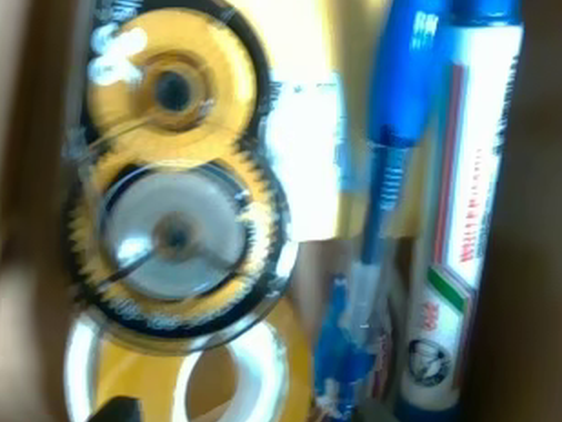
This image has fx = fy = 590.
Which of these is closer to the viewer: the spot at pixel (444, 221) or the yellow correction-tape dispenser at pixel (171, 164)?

The yellow correction-tape dispenser at pixel (171, 164) is closest.

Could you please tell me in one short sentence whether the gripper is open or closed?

I can't tell for certain, as only small dark shapes show at the bottom edge.

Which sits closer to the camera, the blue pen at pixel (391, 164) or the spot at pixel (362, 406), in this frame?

I'd say the spot at pixel (362, 406).

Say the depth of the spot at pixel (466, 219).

That's 13 centimeters.

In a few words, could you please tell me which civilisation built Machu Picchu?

The Inca Empire

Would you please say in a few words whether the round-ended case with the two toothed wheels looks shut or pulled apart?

It looks shut

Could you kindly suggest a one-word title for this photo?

Stationery

